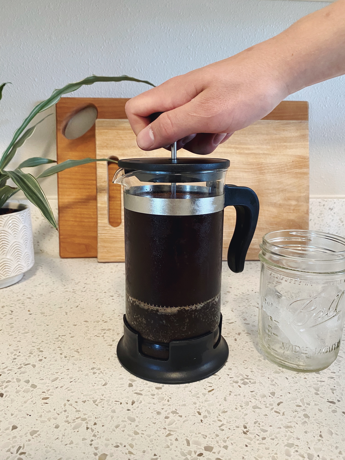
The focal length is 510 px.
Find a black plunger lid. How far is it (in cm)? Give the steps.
Location: (173, 164)
Endpoints: (118, 164), (229, 164)
Span in the image = 229 - 118 = 111 px
Actual span ≈ 10.0 cm
Depth = focal length · actual span / span in the image = 510 · 10.0 / 111 = 45.9 cm
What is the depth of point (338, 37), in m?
0.46
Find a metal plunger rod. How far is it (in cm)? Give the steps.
Location: (174, 161)
Endpoints: (173, 194), (174, 142)
Span in the image = √((174 - 173)² + (194 - 142)²) = 52 px
Actual span ≈ 5.1 cm
Depth = focal length · actual span / span in the image = 510 · 5.1 / 52 = 50.0 cm
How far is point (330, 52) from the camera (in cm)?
47.2
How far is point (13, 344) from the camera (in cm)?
56.7
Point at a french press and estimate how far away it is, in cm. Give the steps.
Location: (177, 264)
Endpoints: (168, 382), (187, 157)
Span in the image = √((187 - 168)² + (382 - 157)²) = 226 px
Actual span ≈ 22.0 cm
Depth = focal length · actual span / span in the image = 510 · 22.0 / 226 = 49.6 cm
